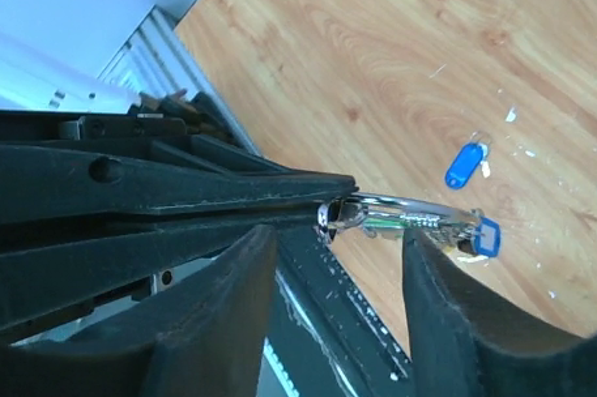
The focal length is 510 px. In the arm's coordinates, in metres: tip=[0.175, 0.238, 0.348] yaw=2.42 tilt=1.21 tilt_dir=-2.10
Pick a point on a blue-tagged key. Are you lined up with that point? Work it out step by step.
Blue-tagged key: at (472, 156)
Spot straight below the gripper: (531, 296)
Gap right in the picture ≈ -0.042 m
Gap up in the picture ≈ 0.131 m
Picture right, in the arm's axes = (cos(yaw), sin(yaw)) = (cos(2.42), sin(2.42)) = (-0.751, 0.661)
Picture up, in the arm's axes = (-sin(yaw), cos(yaw)) = (-0.661, -0.751)
Move = gap right × picture right + gap up × picture up = -0.042 × (-0.751, 0.661) + 0.131 × (-0.661, -0.751) = (-0.055, -0.126) m
New position = tip + move = (0.175, 0.238) + (-0.055, -0.126) = (0.120, 0.112) m
Length of the move = √((-0.055)² + (-0.126)²) = 0.137 m
Lined up (within 0.02 m)? 0.137 ≥ 0.02, so no
